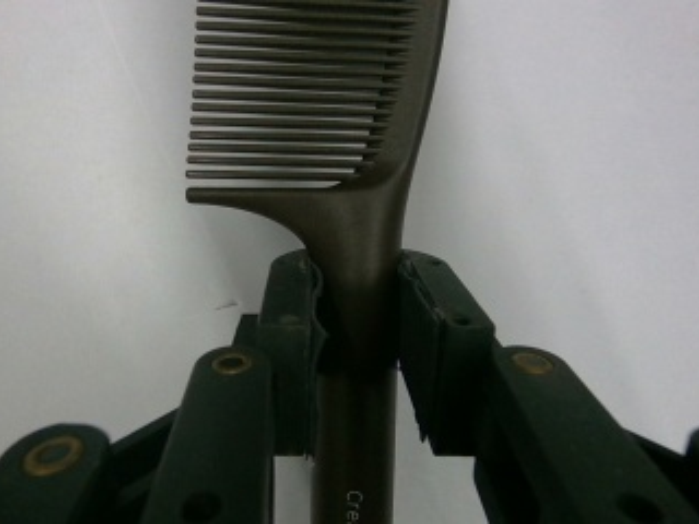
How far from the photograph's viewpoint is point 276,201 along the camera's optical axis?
95 mm

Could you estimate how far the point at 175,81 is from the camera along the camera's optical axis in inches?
5.06

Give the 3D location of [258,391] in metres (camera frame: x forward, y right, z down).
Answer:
(0.062, -0.012, 0.017)

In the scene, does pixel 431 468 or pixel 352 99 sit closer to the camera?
pixel 352 99

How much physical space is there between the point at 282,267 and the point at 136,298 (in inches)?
2.15

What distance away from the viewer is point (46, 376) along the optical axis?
0.390 feet

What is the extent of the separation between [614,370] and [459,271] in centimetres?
6.0

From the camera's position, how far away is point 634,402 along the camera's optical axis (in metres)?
0.15

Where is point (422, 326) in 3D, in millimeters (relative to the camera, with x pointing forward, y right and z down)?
(82, 12, 11)

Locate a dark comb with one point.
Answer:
[346,140]

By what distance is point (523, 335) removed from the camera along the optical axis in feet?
0.49

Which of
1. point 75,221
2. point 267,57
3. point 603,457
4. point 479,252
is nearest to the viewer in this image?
point 603,457

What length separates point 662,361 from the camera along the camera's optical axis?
0.519 feet

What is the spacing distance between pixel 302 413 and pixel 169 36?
0.11m

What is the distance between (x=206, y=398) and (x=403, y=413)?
8.3cm

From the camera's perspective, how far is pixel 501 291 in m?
0.15

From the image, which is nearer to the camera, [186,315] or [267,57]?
[267,57]

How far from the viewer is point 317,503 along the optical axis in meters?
0.10
